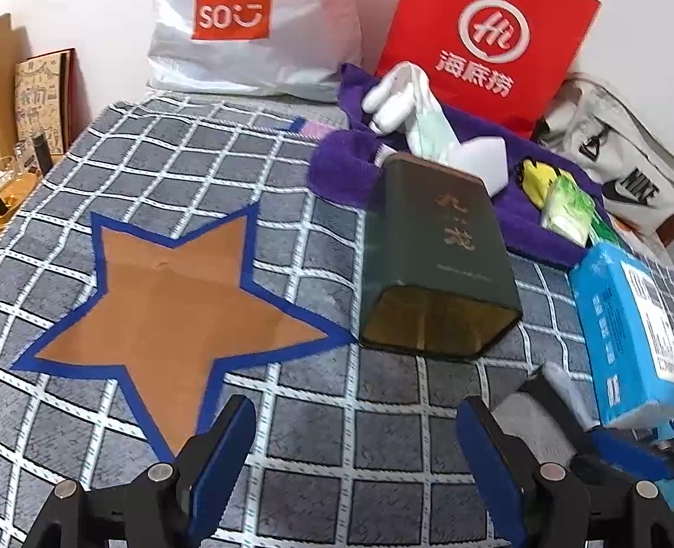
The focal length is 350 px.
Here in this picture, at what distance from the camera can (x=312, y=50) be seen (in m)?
0.317

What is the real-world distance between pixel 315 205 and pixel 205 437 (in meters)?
0.203

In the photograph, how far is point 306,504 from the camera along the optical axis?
139mm

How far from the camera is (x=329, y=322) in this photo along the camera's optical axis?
206mm

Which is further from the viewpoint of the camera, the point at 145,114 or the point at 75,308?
the point at 145,114

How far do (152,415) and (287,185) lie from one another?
195 millimetres

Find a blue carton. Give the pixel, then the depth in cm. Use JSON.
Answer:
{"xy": [631, 325], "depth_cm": 19.6}

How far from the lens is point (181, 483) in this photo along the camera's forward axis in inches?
2.61

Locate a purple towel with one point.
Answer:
(529, 221)

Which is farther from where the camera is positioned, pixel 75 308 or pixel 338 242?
pixel 338 242

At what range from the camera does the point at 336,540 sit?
5.12 inches

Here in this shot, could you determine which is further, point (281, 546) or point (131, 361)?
point (131, 361)

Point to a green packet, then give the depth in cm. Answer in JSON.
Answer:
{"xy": [569, 209], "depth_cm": 30.4}

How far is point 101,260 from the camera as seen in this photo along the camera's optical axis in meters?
0.195

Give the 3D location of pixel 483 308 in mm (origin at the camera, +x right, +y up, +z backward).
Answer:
(74, -17, -166)

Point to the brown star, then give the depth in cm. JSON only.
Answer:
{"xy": [171, 307], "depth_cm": 18.8}

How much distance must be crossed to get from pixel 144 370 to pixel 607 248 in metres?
0.359

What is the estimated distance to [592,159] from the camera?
1.292ft

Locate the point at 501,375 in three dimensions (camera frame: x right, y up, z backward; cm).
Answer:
(10.8, -6.5, -20.8)

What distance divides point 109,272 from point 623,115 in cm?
61.7

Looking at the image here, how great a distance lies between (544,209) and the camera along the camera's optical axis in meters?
0.316

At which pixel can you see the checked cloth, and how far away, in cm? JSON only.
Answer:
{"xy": [338, 486], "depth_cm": 14.7}
